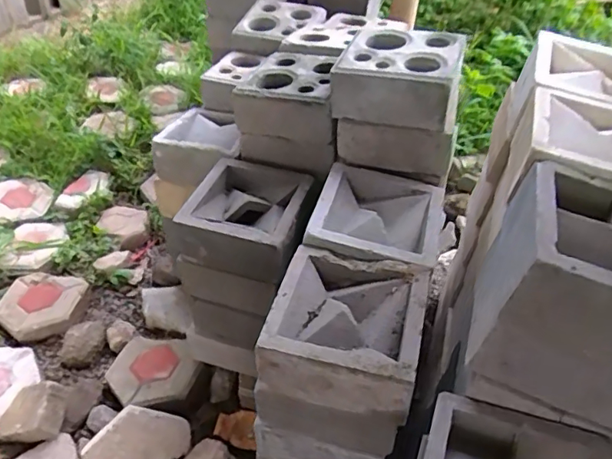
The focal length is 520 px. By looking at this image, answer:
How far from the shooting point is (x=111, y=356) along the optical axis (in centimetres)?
120.9

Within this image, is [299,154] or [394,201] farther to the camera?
[299,154]

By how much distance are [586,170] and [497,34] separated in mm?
1739

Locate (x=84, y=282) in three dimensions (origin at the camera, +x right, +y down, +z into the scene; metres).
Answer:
(-0.565, 0.134, 1.320)

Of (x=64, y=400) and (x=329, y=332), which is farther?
(x=64, y=400)

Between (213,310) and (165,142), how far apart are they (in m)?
0.366

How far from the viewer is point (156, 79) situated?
6.834 feet

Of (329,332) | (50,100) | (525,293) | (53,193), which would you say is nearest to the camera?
(525,293)

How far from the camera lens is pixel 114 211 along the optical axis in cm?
160.0

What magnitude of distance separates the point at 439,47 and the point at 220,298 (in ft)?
2.046

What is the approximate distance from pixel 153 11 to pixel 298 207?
1.786 metres

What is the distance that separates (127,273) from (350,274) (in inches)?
31.73

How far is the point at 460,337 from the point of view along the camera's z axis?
3.029ft

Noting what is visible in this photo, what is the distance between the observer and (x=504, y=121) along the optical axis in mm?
1007

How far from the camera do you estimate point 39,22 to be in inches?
98.62

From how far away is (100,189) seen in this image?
5.331 feet

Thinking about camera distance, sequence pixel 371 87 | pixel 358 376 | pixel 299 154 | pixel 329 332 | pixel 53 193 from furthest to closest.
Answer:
1. pixel 53 193
2. pixel 299 154
3. pixel 371 87
4. pixel 329 332
5. pixel 358 376

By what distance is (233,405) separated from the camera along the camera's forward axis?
3.738 ft

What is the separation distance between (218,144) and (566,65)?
673 mm

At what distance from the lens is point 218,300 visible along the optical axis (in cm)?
100.9

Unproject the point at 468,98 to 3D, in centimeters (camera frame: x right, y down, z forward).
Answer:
(54.6, -43.9, 174.2)

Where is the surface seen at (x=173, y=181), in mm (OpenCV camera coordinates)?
(-292, -106, 1147)
